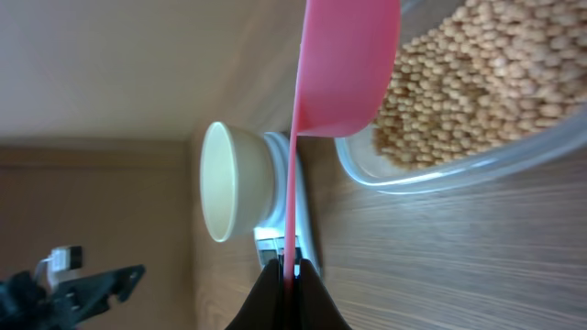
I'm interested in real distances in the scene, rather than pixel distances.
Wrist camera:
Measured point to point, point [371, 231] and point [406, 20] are 19 centimetres apart.
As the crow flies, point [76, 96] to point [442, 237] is 89 centimetres.
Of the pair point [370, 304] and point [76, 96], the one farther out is point [76, 96].
